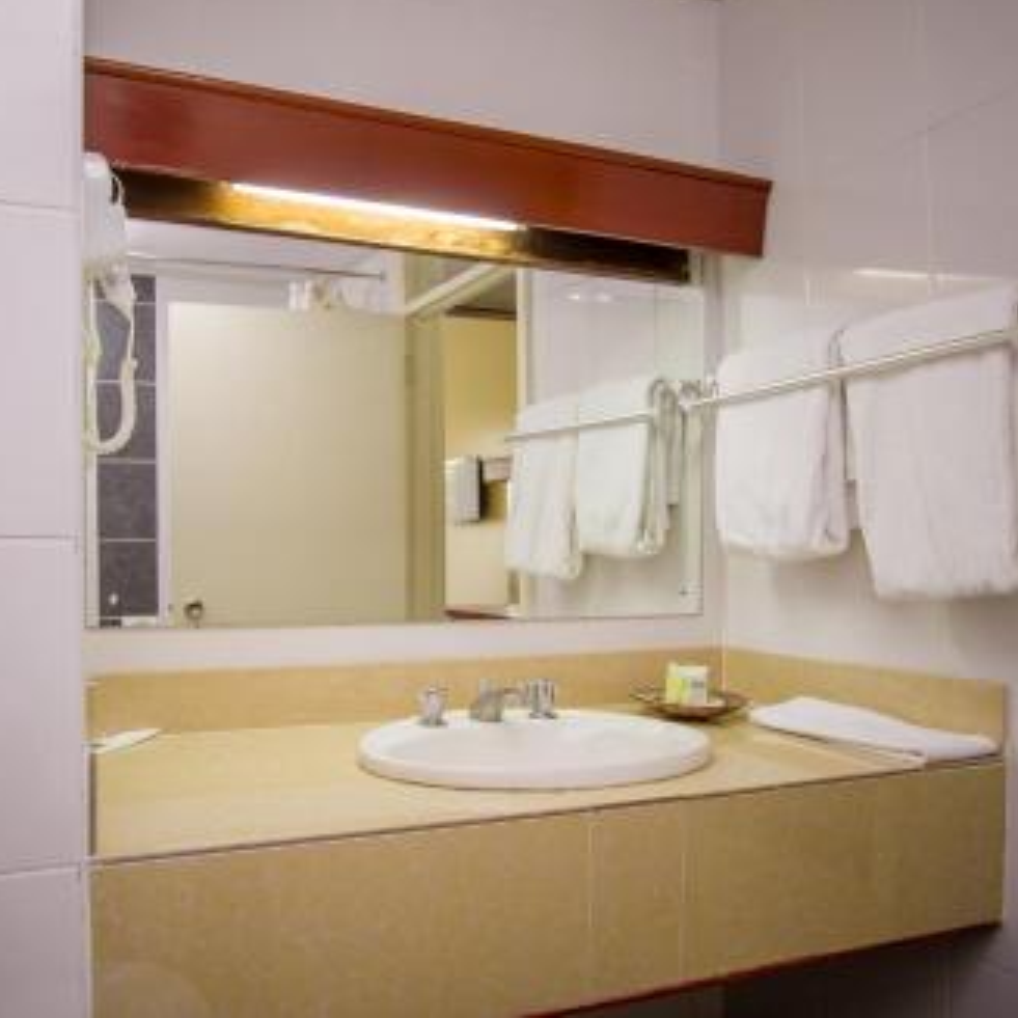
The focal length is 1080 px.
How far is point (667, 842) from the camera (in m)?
1.264
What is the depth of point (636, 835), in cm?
124.7
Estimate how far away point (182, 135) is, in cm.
155.5
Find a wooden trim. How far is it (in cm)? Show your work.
Location: (409, 160)
Edge pixels: (85, 104), (764, 216)
Span in pixels = sqrt((764 - 85)**2 + (216 - 104)**2) = 688 px
Actual span ~ 107.8 cm
Distance = focal length * actual span / span in pixels = 1080 * 107.8 / 688 = 169.2 cm
